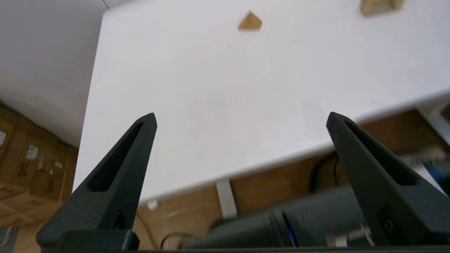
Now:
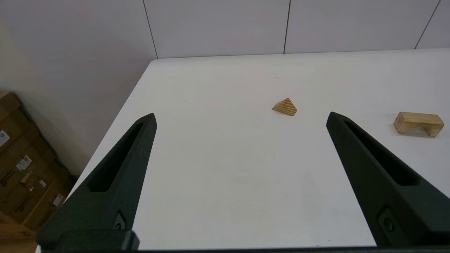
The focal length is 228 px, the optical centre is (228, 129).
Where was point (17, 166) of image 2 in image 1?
[27, 156]
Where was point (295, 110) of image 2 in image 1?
[260, 22]
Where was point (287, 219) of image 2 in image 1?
[268, 126]
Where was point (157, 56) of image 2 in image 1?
[107, 5]
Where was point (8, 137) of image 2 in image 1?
[4, 133]
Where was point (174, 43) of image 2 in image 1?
out of view
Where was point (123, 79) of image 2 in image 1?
[83, 43]
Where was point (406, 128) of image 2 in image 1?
[371, 6]
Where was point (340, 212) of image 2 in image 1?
[313, 107]
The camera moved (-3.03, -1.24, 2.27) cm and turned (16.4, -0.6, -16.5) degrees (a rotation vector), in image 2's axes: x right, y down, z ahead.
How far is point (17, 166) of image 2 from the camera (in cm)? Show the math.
Same point in image 1: (27, 156)
Lens distortion: small
With the camera's turn undone = (27, 156) rotated by (-16.4, 0.6, 16.5) degrees = (15, 163)
Shift in y = 163 − 166 = -3 px, too small to triangulate
Depth by eye ≈ 92.2 cm
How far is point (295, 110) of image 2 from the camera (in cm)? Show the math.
Same point in image 1: (260, 22)
Lens distortion: small
With the camera's turn undone = (260, 22) rotated by (-16.4, 0.6, 16.5) degrees = (278, 105)
Shift in x = 278 − 295 = -17 px
Pixels from centre = 278 − 228 = 50 px
Depth = (focal length × move right − pixels from centre × move ahead) / shift = (228 × (-3.03) − 50 × 2.27) / (-17) = (-690.84 − 113.5) / (-17) = -804.34 / (-17) = 47.3 cm
